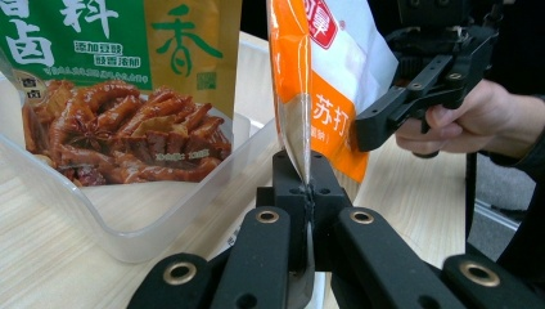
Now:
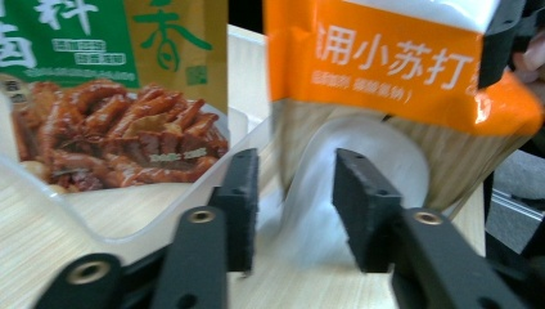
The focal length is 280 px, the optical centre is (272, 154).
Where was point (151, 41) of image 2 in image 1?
[166, 47]
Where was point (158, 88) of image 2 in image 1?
[169, 91]
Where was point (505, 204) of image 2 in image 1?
[486, 213]
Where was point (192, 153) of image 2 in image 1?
[196, 154]
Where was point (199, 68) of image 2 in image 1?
[209, 74]
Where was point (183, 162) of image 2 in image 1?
[186, 162]
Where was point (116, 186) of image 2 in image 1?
[119, 182]
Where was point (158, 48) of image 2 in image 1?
[173, 54]
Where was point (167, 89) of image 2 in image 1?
[178, 92]
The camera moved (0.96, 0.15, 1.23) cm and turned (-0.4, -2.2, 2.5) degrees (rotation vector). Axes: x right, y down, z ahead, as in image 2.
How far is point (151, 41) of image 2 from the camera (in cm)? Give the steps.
Match in image 1: (166, 47)
Lens distortion: small
Corrected for the turn = (166, 47) rotated by (0.4, 2.2, -2.5) degrees = (173, 51)
Parallax in x = 173 - 151 = 22 px
Pixels from centre = 173 - 272 = -99 px
Depth = (focal length * move right - pixels from centre * move ahead) / parallax = (280 * 0.96 - (-99) * 1.23) / 22 = (268.8 - (-121.77)) / 22 = 390.57 / 22 = 17.8 cm
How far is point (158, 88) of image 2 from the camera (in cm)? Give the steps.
Match in image 1: (169, 91)
Lens distortion: small
Corrected for the turn = (169, 91) rotated by (0.4, 2.2, -2.5) degrees = (178, 94)
Parallax in x = 178 - 158 = 20 px
Pixels from centre = 178 - 272 = -94 px
Depth = (focal length * move right - pixels from centre * move ahead) / parallax = (280 * 0.96 - (-94) * 1.23) / 20 = (268.8 - (-115.62)) / 20 = 384.42 / 20 = 19.2 cm
